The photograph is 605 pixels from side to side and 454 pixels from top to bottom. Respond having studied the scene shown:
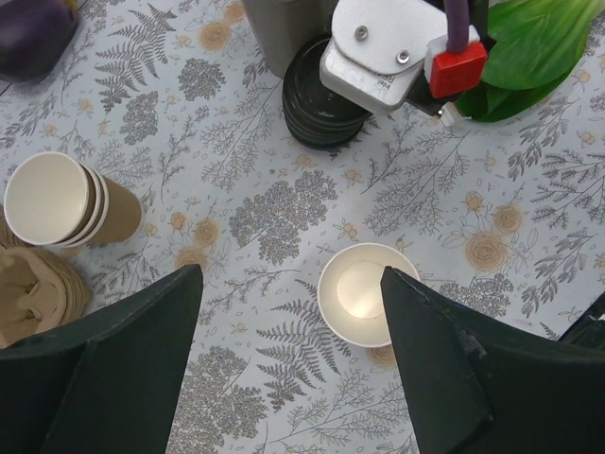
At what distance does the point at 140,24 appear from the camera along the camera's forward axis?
0.485 meters

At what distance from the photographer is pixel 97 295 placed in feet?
1.473

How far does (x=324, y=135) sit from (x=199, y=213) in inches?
6.88

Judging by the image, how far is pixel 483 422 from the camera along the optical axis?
72 millimetres

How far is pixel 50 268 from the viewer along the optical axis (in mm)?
390

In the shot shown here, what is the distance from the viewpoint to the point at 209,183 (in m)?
0.444

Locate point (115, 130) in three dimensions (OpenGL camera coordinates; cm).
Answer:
(-23.0, 12.9, -47.2)

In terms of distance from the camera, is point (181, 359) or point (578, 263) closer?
point (181, 359)

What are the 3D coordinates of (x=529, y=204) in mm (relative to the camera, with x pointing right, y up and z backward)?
(248, 27, -387)

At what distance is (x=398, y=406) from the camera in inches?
15.08

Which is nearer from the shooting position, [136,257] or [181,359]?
[181,359]

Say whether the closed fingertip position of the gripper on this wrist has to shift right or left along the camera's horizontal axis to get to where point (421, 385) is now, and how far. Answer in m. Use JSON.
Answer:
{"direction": "right", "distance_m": 0.038}

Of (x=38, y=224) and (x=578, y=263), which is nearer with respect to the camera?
(x=38, y=224)

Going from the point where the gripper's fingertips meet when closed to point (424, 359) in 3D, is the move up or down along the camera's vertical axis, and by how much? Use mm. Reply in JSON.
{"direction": "down", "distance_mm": 19}

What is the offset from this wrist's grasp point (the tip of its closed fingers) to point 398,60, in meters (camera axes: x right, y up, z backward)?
(0.045, 0.089, -0.005)

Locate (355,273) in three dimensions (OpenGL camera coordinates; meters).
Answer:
(0.066, -0.047, -0.404)

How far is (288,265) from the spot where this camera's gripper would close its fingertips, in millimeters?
269

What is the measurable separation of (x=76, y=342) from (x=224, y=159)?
39.0 centimetres

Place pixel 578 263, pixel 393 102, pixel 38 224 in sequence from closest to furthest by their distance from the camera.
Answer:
pixel 393 102 < pixel 38 224 < pixel 578 263

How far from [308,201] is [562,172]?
0.271 m

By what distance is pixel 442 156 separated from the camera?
0.407m

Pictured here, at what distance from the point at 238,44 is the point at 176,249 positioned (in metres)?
0.264

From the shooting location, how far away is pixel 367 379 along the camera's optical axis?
1.283 ft

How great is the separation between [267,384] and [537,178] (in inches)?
14.38

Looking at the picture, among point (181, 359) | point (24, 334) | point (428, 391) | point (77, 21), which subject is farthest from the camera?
point (77, 21)

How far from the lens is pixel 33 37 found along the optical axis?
0.448m

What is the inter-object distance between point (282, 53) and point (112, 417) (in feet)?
1.263
